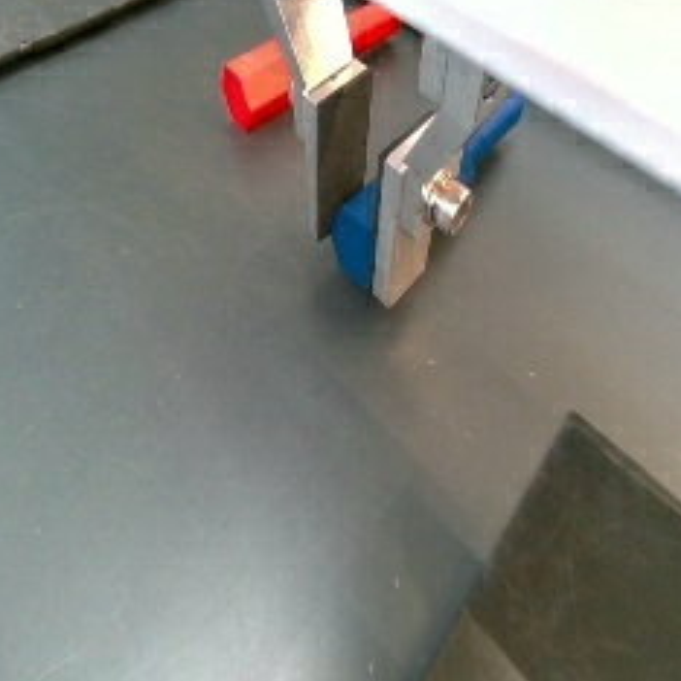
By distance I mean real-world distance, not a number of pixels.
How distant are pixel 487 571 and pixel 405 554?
22mm

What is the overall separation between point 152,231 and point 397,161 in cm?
10.0

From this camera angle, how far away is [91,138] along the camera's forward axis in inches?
7.85

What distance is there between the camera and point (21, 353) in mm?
143

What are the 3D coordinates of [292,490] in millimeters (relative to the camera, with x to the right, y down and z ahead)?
(-13, 30, 123)

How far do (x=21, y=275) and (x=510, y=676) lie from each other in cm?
17.7

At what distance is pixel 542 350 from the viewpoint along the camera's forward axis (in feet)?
0.48

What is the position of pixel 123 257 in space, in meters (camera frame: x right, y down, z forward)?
(-0.079, -0.023, 0.164)

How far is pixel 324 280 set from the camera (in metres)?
0.16

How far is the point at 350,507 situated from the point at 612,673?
0.202ft

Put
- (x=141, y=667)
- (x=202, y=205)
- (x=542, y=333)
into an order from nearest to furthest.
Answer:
1. (x=141, y=667)
2. (x=542, y=333)
3. (x=202, y=205)

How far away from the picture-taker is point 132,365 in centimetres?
14.1

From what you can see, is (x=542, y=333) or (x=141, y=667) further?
(x=542, y=333)

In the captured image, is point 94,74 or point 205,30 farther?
point 205,30

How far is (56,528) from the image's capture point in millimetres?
116

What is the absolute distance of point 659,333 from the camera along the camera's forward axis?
15.1 centimetres

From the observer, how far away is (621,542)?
0.286 ft

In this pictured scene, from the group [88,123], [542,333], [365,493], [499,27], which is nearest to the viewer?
[499,27]

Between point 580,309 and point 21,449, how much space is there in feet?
0.58

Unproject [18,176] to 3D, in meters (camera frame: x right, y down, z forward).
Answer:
(-0.134, -0.051, 0.186)

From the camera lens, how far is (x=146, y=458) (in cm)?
12.6

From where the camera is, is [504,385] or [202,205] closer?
[504,385]

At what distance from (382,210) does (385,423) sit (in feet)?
0.15
